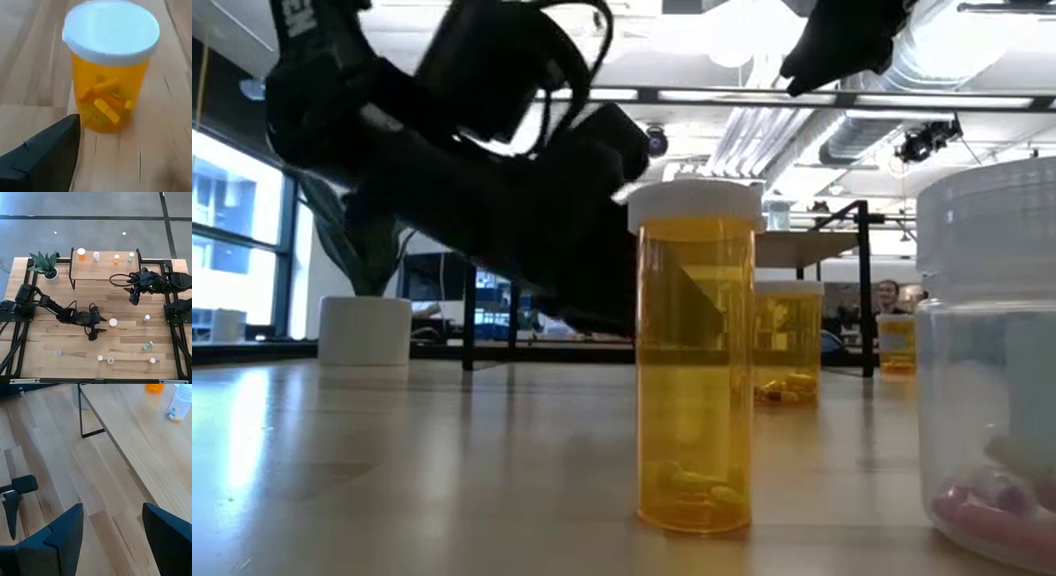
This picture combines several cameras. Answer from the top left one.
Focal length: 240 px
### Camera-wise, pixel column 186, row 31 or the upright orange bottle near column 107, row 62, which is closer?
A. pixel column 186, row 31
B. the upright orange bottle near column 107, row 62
B

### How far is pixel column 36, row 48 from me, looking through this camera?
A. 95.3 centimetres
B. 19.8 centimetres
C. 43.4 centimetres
B

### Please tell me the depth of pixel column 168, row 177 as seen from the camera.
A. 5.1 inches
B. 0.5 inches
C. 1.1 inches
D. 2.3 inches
A

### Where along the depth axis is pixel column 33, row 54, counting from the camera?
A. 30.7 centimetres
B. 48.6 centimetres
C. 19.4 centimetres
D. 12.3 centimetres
C

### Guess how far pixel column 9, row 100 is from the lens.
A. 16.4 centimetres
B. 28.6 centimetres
A

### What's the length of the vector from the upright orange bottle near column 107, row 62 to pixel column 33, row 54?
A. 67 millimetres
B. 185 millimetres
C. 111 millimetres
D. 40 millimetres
C

